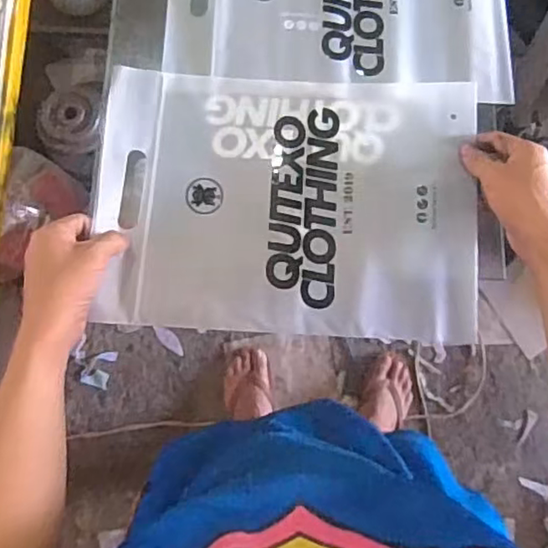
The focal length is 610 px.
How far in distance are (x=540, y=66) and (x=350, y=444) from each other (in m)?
1.000

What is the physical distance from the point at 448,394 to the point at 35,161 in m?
1.023

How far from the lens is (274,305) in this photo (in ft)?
1.958

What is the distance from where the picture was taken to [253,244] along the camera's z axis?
0.599 meters

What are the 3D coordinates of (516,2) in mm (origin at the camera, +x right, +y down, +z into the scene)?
(536, -597, 1242)

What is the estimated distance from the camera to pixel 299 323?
597mm

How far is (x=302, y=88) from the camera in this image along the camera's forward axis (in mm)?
609

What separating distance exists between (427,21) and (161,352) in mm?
1048

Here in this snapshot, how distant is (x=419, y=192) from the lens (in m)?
0.598

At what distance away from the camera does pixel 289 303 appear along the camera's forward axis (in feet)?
1.963

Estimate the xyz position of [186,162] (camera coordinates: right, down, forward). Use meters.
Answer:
(-0.086, -0.114, 0.602)

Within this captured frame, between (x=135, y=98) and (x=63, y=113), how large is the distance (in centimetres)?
68.7

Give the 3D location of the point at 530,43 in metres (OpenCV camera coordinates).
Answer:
(0.556, -0.499, 1.233)

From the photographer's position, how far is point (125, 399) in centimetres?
143.7

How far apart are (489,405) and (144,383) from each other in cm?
77.3

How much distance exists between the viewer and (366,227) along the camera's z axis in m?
0.598

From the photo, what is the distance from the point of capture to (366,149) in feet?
1.984
